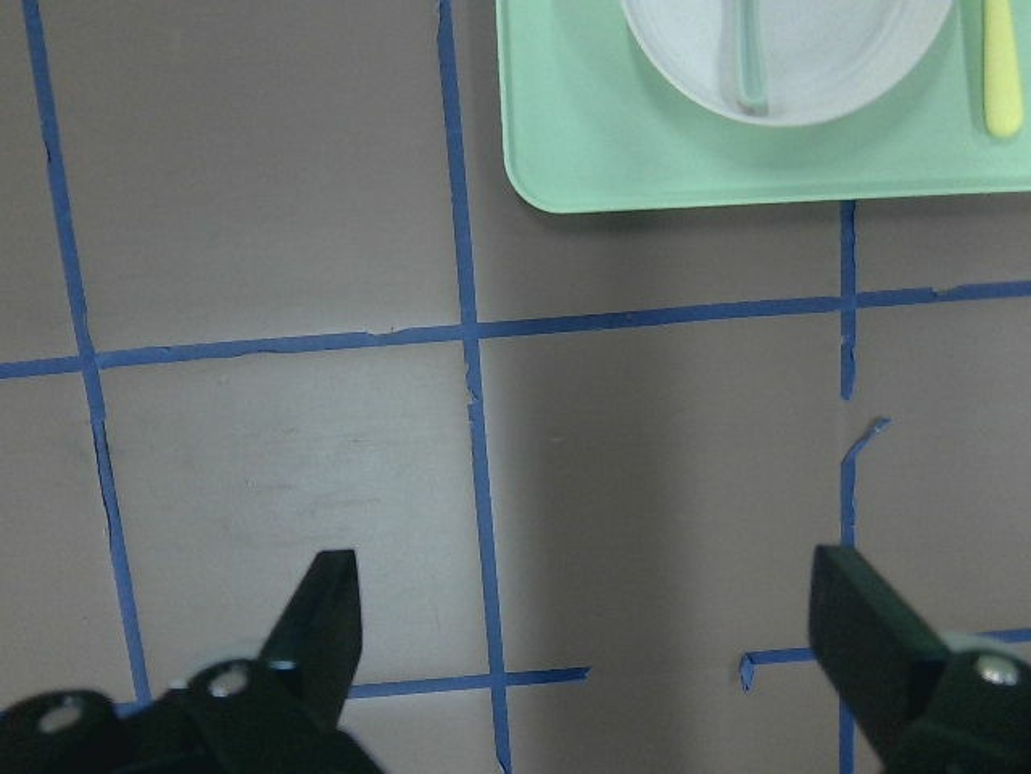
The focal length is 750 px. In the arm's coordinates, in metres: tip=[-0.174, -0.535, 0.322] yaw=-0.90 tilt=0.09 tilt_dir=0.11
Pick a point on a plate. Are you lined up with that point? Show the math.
Plate: at (838, 49)
Where the gripper would land: (535, 378)
Gap right in the picture ≈ 0.183 m
Gap up in the picture ≈ 0.195 m
Picture right, in the arm's axes = (cos(yaw), sin(yaw)) = (cos(-0.90), sin(-0.90)) = (0.622, -0.783)
Picture up, in the arm's axes = (-sin(yaw), cos(yaw)) = (0.783, 0.622)
Move = gap right · picture right + gap up · picture up = 0.183 · (0.622, -0.783) + 0.195 · (0.783, 0.622) = (0.267, -0.022) m
Goal = tip + move = (-0.174, -0.535) + (0.267, -0.022) = (0.093, -0.557) m
Distance to move = √(0.267² + (-0.022)²) = 0.268 m
Lined up (within 0.02 m)? 0.268 ≥ 0.02, so no
